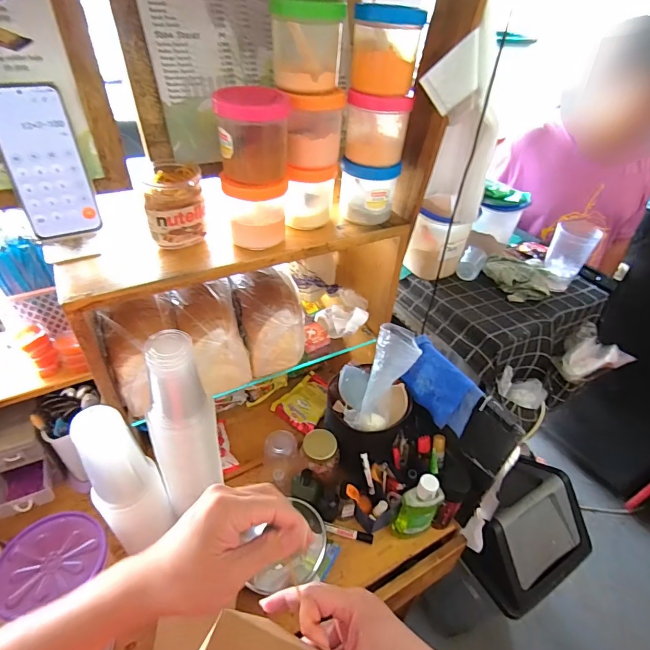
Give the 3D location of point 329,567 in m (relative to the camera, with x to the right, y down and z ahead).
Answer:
(0.009, 0.418, 0.697)

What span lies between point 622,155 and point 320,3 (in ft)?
3.503

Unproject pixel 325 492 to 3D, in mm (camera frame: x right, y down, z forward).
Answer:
(0, 310, 745)

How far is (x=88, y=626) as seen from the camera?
0.959 feet

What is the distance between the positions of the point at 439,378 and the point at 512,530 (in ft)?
1.689

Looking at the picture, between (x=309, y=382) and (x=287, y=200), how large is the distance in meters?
0.519

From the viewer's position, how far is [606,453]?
1872mm

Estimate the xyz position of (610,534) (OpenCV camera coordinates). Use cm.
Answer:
(120.1, 88.0, 169.6)

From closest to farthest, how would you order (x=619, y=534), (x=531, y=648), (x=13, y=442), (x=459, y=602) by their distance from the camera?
(x=13, y=442) < (x=459, y=602) < (x=531, y=648) < (x=619, y=534)

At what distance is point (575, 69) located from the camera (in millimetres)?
1411

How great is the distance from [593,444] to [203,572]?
7.023 ft

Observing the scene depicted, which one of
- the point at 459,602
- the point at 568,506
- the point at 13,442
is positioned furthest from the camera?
the point at 459,602

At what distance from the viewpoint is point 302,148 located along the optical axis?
0.530m

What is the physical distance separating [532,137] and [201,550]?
1303 millimetres

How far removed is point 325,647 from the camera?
33.7cm

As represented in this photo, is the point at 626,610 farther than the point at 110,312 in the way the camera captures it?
Yes

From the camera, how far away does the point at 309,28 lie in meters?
0.474

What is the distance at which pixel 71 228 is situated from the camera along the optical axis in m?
0.499

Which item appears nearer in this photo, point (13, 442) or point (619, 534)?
point (13, 442)

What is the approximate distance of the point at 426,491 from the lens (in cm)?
66.3

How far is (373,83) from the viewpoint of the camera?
20.46 inches

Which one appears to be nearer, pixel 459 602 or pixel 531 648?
pixel 459 602

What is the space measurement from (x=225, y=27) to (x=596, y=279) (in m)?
0.952
